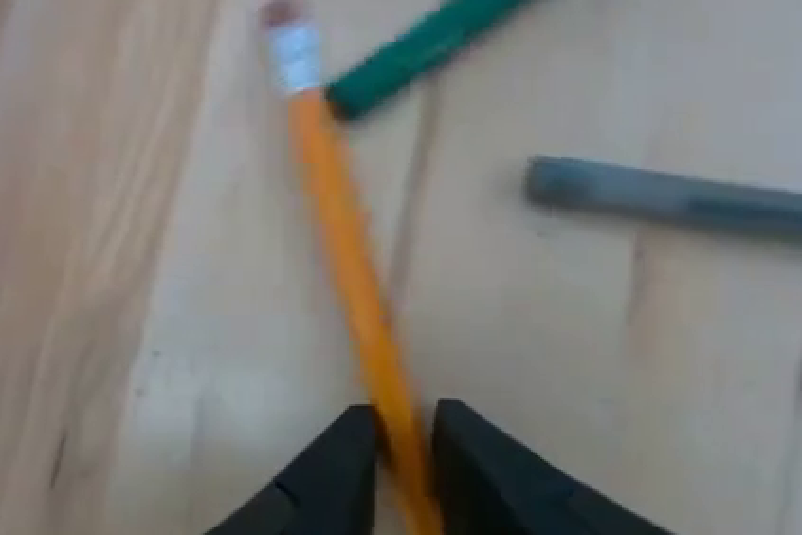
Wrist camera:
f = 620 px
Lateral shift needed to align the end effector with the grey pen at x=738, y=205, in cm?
5.2 cm to the right.
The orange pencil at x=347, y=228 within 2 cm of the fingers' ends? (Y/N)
N.
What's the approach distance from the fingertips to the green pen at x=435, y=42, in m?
0.013 m.
